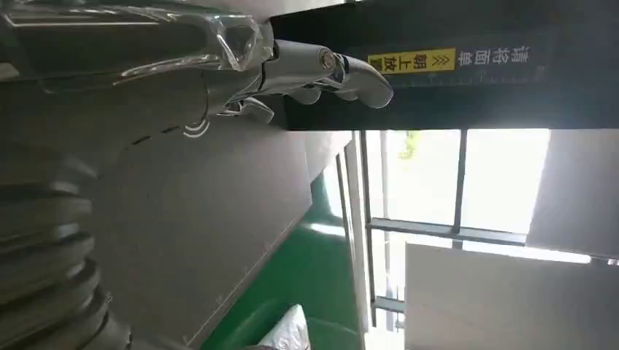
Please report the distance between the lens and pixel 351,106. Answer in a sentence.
The range from the camera to pixel 351,106 is 45.2cm.
